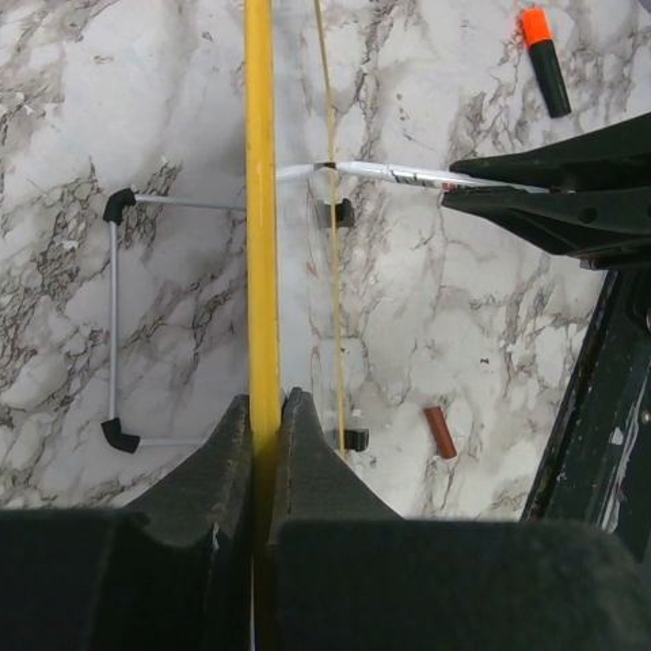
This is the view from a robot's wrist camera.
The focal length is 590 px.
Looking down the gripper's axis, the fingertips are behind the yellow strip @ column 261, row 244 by 0.006 metres.
